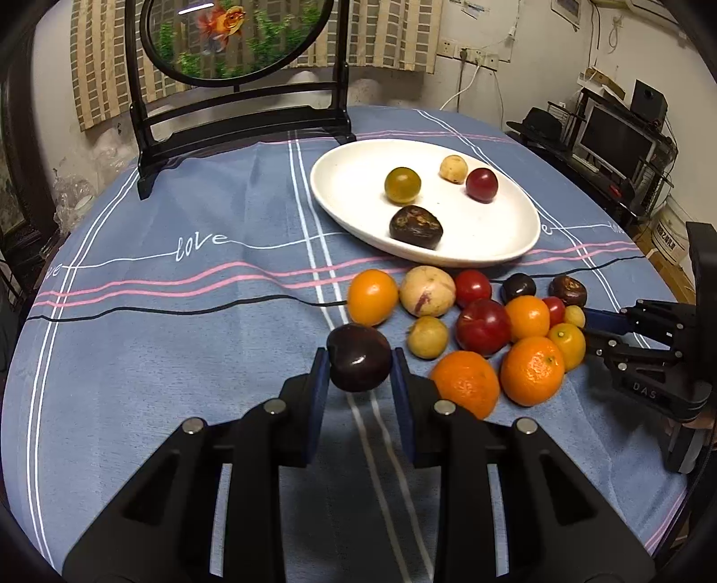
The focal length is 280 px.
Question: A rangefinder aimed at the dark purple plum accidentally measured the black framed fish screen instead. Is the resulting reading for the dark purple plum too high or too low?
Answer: too high

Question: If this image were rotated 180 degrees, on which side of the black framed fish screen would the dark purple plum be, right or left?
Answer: left

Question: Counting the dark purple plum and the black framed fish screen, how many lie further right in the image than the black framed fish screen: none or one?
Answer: one

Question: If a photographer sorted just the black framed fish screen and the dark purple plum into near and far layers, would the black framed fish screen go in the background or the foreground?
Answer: the background

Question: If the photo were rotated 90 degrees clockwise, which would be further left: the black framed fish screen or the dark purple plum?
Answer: the dark purple plum

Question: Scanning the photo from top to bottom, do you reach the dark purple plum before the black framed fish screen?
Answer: no

